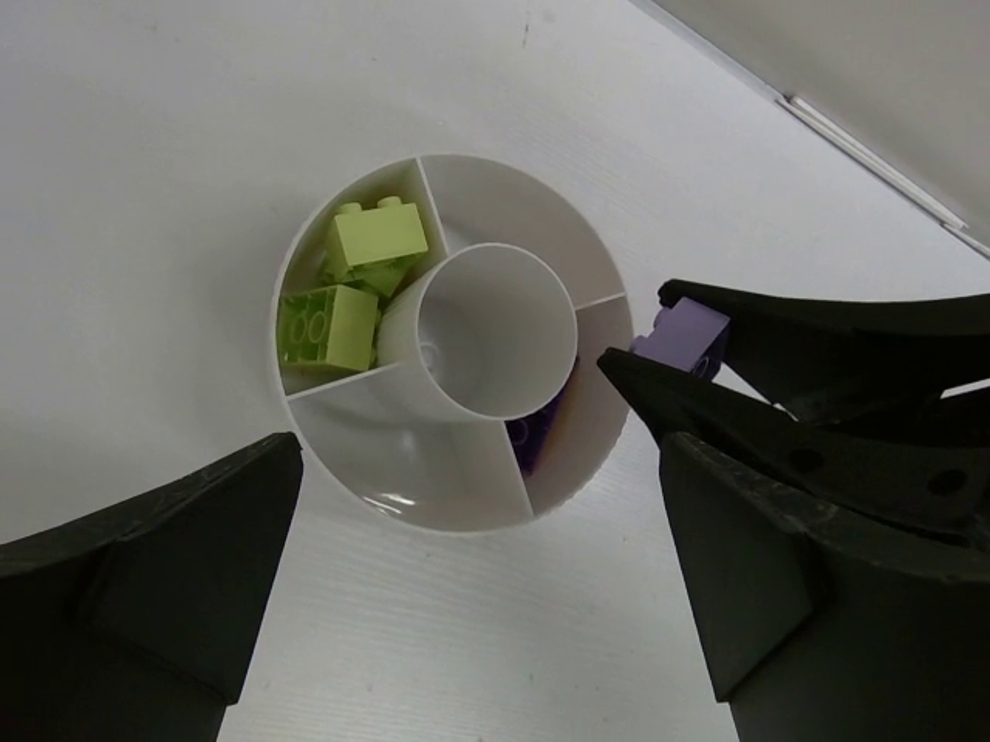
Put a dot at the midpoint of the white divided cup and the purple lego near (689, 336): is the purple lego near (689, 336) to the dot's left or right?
right
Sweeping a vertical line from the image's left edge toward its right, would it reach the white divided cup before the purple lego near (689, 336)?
yes
